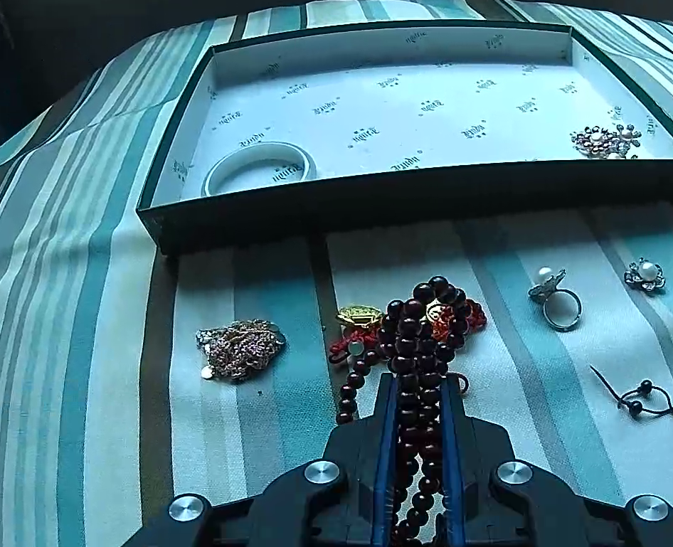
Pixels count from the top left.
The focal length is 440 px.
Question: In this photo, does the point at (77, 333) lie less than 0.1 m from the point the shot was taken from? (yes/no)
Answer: no

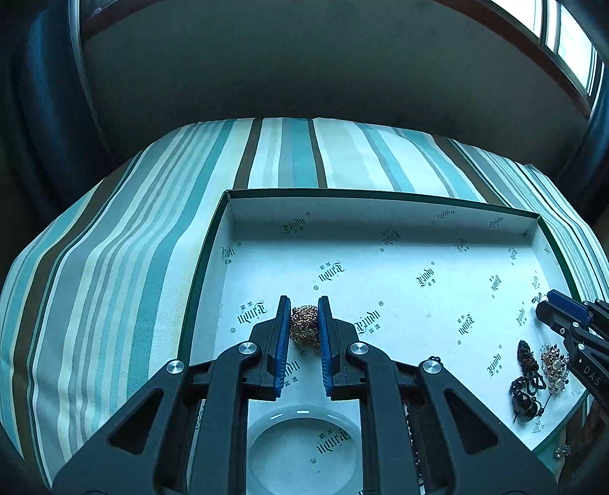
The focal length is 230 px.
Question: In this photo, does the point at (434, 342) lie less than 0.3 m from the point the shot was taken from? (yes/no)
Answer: yes

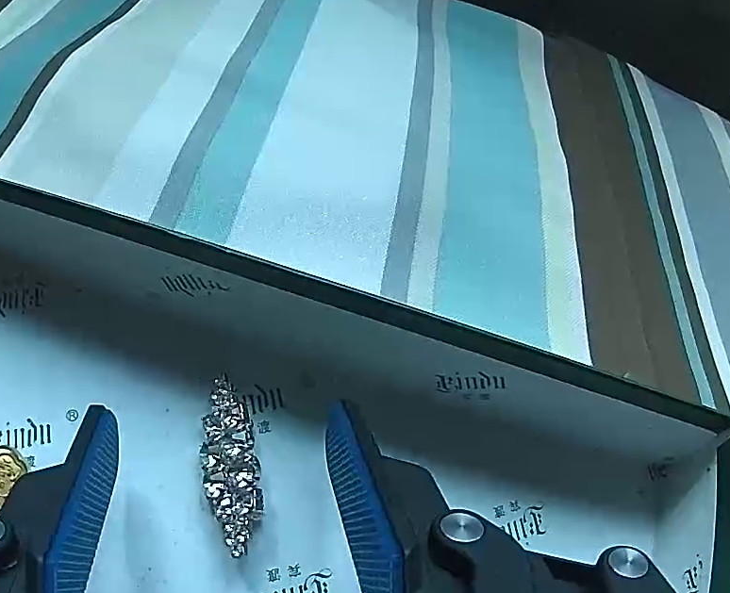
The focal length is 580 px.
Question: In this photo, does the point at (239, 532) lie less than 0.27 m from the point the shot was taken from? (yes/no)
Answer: yes

